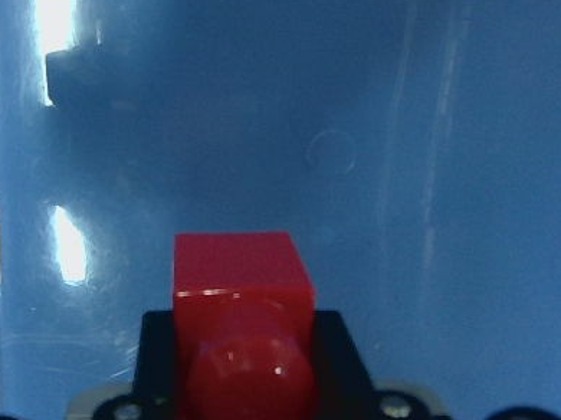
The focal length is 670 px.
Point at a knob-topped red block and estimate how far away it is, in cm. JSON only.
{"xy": [240, 285], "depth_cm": 14.9}
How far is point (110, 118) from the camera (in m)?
0.206
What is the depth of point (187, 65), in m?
0.203
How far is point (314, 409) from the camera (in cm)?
13.5
